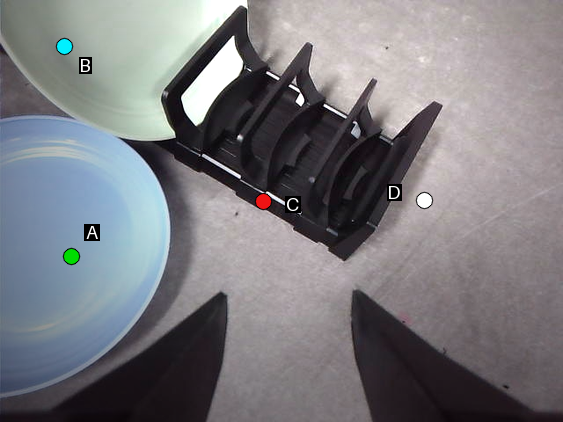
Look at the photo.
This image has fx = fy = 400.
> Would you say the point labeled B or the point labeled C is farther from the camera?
The point labeled C.
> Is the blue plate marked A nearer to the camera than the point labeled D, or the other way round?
The blue plate marked A.
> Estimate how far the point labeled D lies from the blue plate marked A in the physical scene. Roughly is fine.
29 centimetres.
